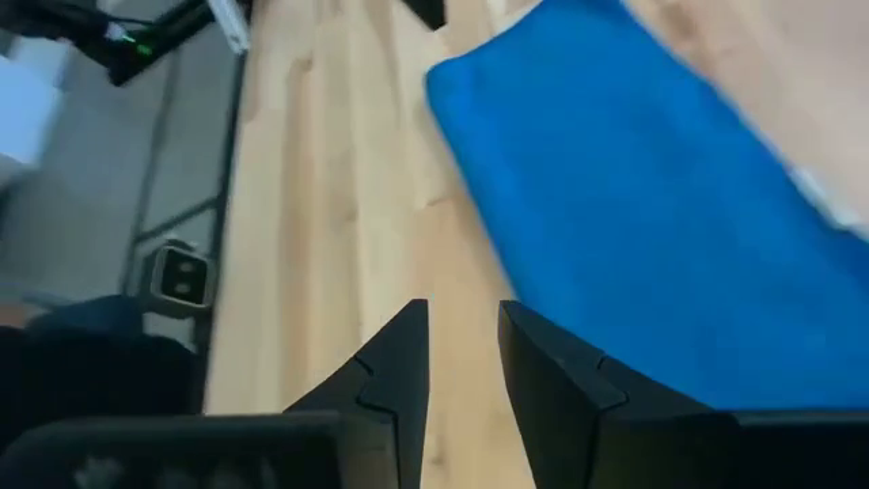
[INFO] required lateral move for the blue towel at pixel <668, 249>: right
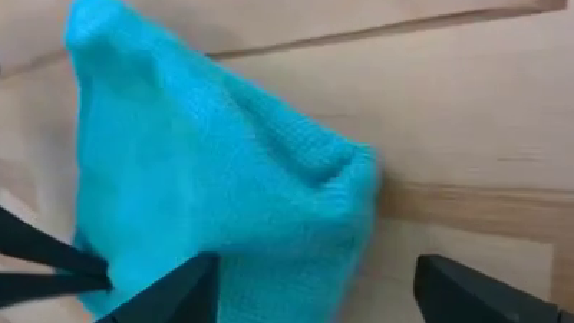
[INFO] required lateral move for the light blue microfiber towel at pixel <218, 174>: left
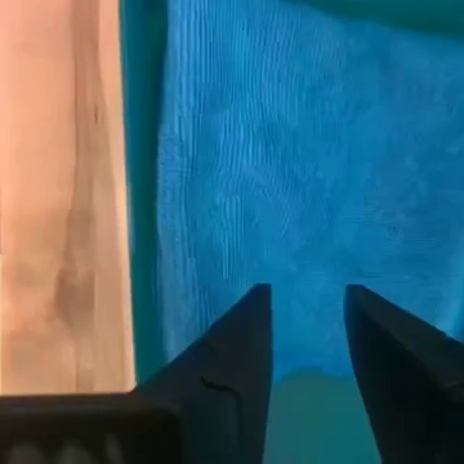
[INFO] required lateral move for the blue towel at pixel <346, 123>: right
